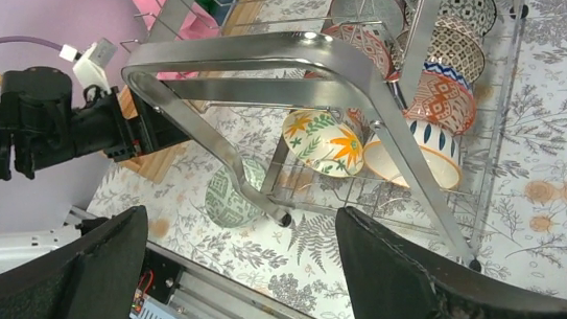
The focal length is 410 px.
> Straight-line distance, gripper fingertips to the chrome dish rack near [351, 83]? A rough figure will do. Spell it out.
Nine centimetres.
